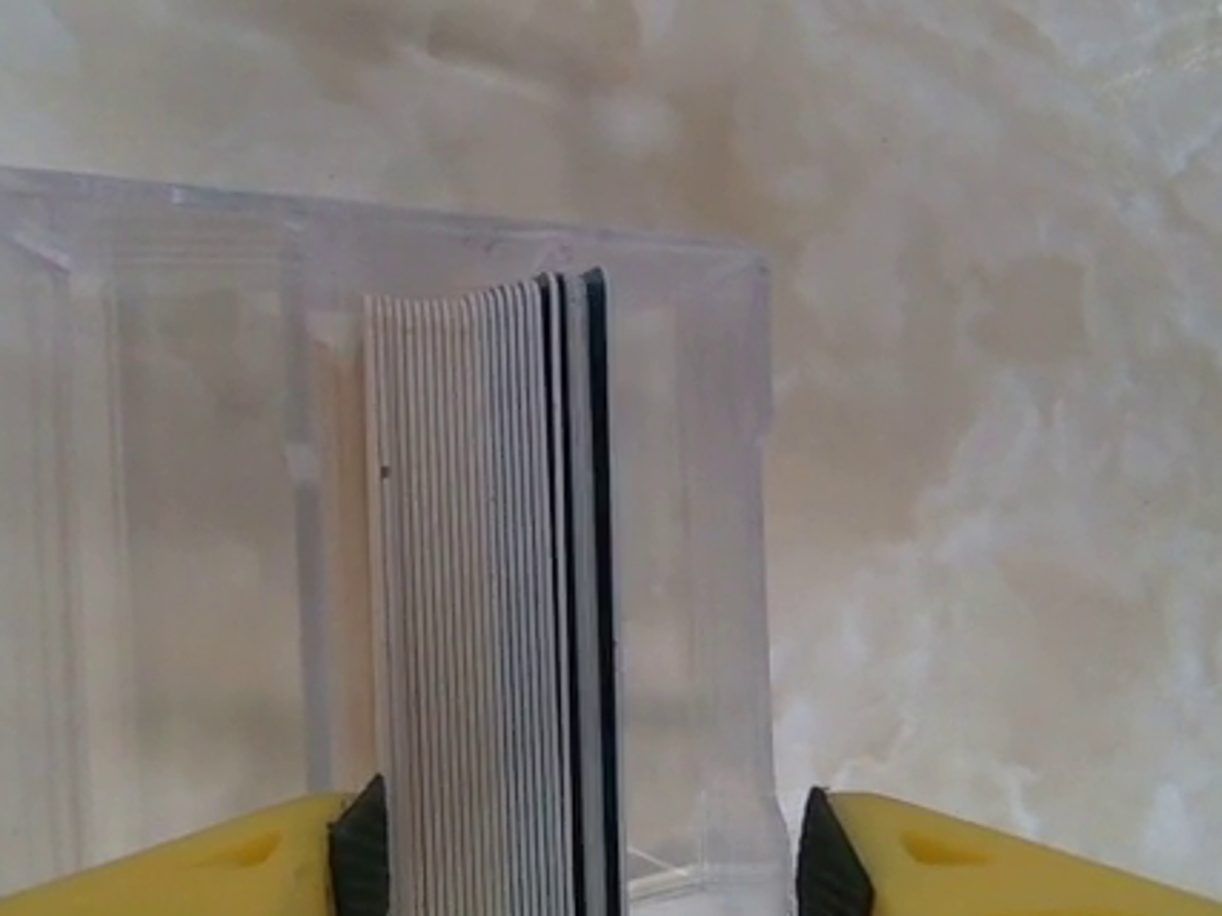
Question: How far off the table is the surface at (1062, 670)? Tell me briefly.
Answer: Its height is 0.0 cm.

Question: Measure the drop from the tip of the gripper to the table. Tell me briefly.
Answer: The drop is 8.2 cm.

